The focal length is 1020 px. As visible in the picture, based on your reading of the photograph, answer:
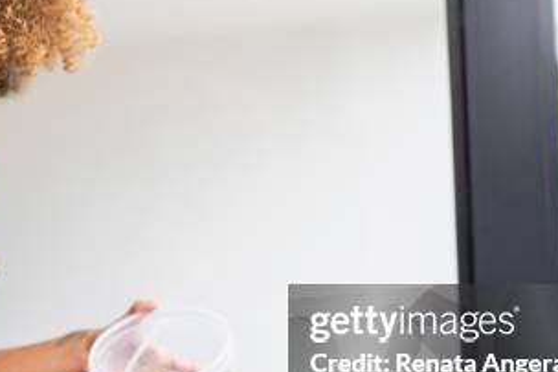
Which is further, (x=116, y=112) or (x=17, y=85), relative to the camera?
(x=116, y=112)

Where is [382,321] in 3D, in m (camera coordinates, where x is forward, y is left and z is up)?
(2.00, -0.20, -0.26)

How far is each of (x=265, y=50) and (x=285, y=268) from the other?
1.46ft

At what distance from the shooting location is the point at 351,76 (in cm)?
205

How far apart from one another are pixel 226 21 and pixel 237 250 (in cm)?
47

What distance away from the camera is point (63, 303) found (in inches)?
82.7

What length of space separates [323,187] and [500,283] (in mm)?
381

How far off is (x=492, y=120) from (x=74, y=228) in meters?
0.87

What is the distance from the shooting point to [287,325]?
202 cm

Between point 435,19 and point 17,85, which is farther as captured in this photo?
point 435,19

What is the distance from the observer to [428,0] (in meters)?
2.03

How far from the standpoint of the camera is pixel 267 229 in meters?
2.05

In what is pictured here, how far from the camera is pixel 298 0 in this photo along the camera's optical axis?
2093 millimetres

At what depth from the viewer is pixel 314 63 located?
2.07m

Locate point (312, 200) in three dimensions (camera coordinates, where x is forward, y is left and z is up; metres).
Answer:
(2.04, -0.07, -0.03)

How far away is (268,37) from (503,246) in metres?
0.62

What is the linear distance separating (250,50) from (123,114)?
0.30 m

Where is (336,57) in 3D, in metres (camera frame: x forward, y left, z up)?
(2.06, -0.11, 0.25)

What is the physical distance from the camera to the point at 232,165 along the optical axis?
81.7 inches

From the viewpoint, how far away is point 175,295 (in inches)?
80.9

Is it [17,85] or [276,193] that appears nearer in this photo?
[17,85]
